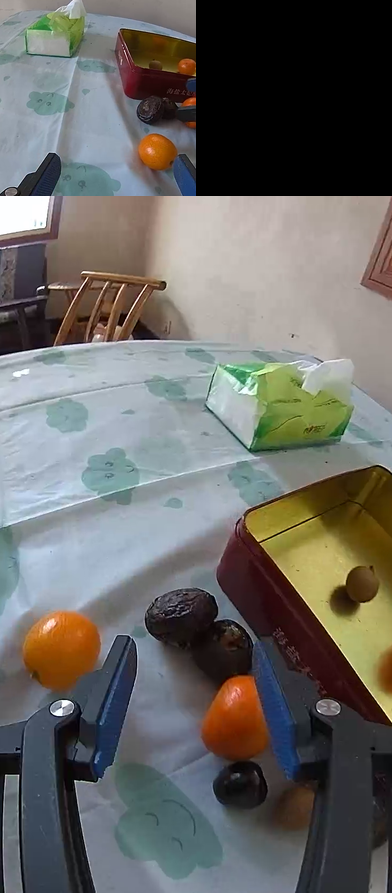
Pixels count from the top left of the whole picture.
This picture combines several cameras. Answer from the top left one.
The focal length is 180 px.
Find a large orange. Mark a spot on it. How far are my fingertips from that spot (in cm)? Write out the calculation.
Where the fingertips would meet: at (116, 154), depth ≈ 13.1 cm
Large orange: at (157, 151), depth ≈ 16.5 cm
Forward = object depth − fingertip depth = 16.5 − 13.1 = 3.4 cm
Right of the fingertips ≈ 3.9 cm
Down from the fingertips ≈ 0.7 cm
Straight-line distance = √(forward² + right² + down²) = √(3.4² + 3.9² + 0.7²) = 5.2 cm
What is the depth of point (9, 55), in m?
0.298
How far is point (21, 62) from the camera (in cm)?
28.5
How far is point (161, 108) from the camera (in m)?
0.216
